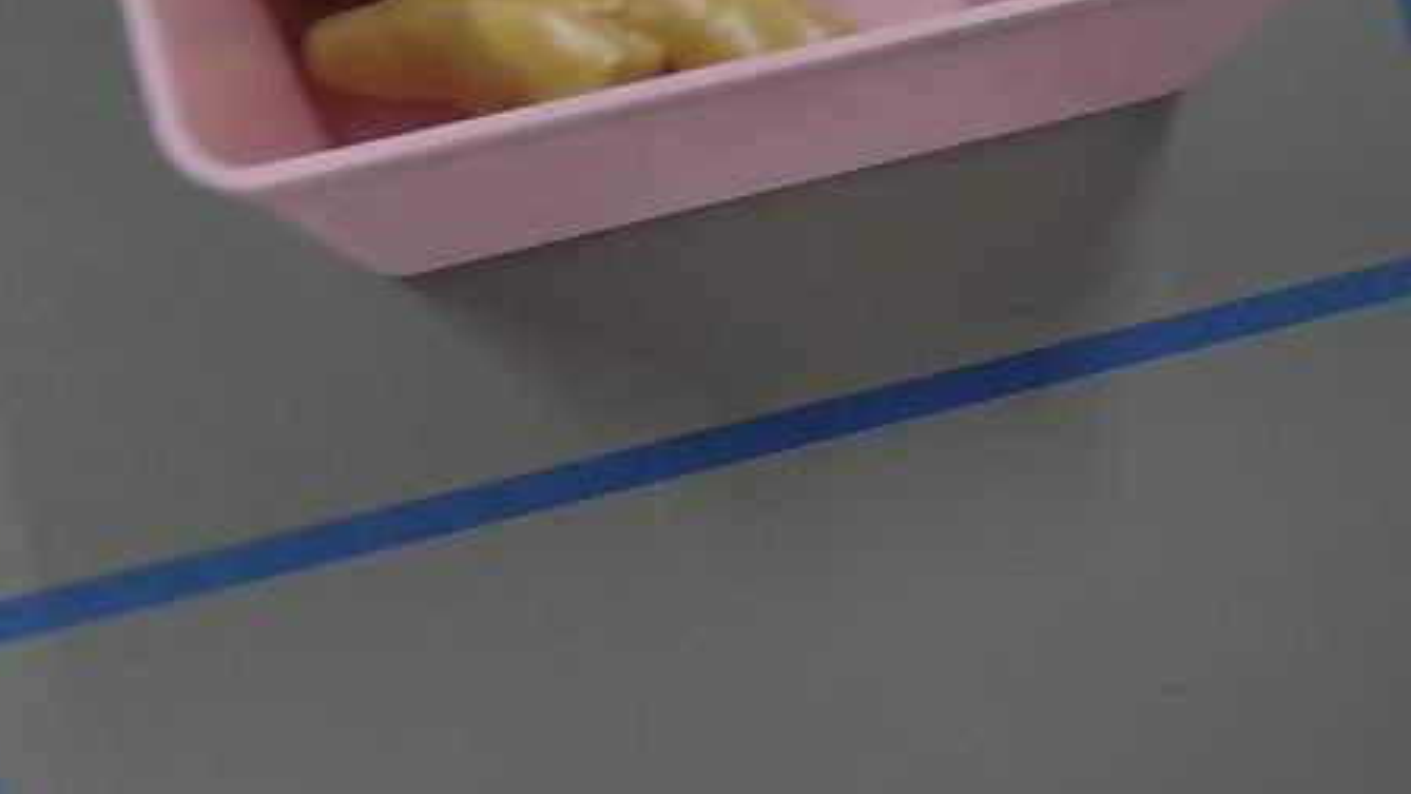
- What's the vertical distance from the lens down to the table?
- 36.5 centimeters
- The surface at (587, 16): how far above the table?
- 2.8 centimeters
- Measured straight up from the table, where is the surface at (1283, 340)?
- 0.0 centimeters
